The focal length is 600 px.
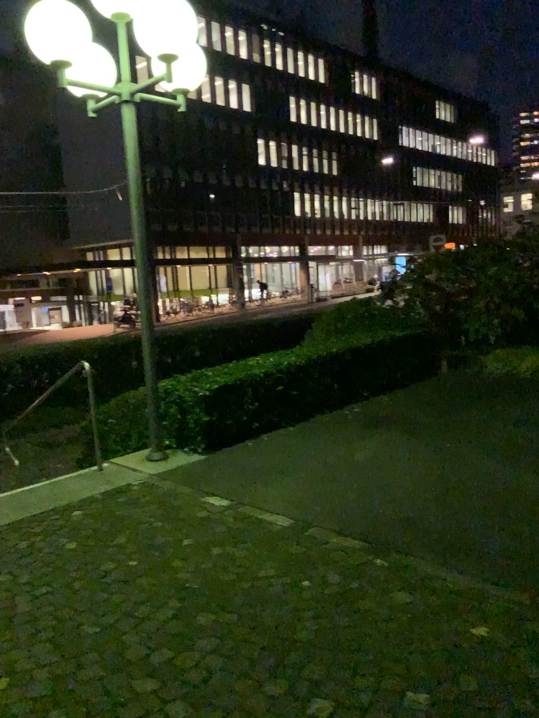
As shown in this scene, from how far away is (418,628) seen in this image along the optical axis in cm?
256

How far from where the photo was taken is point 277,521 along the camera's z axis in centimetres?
388

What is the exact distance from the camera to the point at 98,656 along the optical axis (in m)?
2.54

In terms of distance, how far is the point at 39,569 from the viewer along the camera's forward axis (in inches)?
134

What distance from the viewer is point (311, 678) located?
229 cm

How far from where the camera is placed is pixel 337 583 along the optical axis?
301 centimetres

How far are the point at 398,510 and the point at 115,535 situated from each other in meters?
1.84

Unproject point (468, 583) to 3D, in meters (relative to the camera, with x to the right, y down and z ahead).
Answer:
(0.98, 1.13, 2.92)

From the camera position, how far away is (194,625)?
2715 mm

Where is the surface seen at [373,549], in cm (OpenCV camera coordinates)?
(59, 112, 337)

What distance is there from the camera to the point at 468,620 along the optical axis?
103 inches

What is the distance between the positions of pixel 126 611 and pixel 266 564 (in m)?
0.79

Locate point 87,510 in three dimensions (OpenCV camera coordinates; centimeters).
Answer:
(-130, 114, 429)

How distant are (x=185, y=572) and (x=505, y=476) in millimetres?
2529

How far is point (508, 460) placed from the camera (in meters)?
4.85
